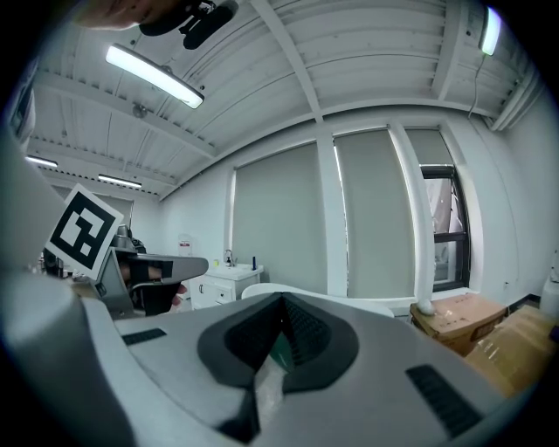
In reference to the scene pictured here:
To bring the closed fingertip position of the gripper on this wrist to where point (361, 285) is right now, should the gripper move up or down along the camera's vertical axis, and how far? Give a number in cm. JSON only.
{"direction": "down", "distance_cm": 59.1}

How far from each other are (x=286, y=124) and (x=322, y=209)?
1284 mm

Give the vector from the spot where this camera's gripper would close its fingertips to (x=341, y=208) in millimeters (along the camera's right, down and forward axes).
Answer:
(642, -271, 1242)

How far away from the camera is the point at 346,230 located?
4.328ft

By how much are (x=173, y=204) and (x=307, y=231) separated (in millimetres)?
4172

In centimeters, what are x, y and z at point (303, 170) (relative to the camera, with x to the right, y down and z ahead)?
(28.4, -80.2, 173.6)

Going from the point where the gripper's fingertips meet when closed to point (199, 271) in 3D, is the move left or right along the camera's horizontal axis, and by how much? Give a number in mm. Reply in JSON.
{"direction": "left", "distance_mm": 108}

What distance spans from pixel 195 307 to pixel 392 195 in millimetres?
2966

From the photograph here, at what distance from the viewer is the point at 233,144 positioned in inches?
76.81

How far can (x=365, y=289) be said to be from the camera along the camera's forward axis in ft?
4.133

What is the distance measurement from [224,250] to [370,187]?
227.7cm

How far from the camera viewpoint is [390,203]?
1.222 metres

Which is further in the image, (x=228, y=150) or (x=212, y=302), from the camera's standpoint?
(x=228, y=150)

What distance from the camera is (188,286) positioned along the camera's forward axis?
2.218 m

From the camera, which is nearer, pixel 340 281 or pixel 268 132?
pixel 340 281

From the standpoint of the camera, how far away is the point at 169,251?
10.507 feet

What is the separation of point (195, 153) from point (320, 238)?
2859mm

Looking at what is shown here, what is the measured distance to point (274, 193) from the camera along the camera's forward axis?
1909 mm

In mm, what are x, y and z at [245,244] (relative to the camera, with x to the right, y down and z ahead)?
(-593, 264, 2054)

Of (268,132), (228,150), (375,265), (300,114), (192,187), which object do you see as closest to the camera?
(375,265)

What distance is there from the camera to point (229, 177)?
224.2cm

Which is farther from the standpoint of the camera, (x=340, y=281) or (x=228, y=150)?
(x=228, y=150)

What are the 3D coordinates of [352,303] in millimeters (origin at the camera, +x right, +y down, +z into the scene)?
(690, 748, 1127)

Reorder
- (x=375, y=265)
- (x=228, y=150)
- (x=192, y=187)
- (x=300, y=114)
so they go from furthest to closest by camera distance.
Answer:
(x=192, y=187), (x=228, y=150), (x=300, y=114), (x=375, y=265)

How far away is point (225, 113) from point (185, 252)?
2633 millimetres

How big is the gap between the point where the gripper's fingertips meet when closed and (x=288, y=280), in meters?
1.698

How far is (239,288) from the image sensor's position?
130.9 cm
